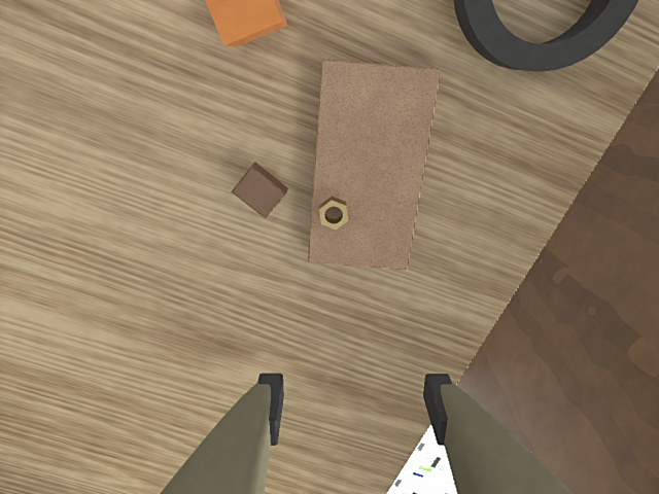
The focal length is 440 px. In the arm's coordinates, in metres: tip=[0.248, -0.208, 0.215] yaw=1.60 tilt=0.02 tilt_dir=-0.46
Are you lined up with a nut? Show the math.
Nut: at (331, 221)
Where the gripper would land: (343, 219)
Error right in the picture ≈ -0.009 m
Error up in the picture ≈ 0.000 m
Picture right, in the arm's axes = (cos(yaw), sin(yaw)) = (cos(1.60), sin(1.60)) = (-0.029, 1.000)
Picture up, in the arm's axes = (-sin(yaw), cos(yaw)) = (-1.000, -0.029)
Move = error right · picture right + error up · picture up = -0.009 · (-0.029, 1.000) + 0.000 · (-1.000, -0.029) = (0.000, -0.009) m
Target = tip + move = (0.248, -0.208) + (0.000, -0.009) = (0.248, -0.217) m
Distance to move = √(0.000² + (-0.009)²) = 0.009 m
Lined up (within 0.02 m)? 0.009 < 0.02, so yes
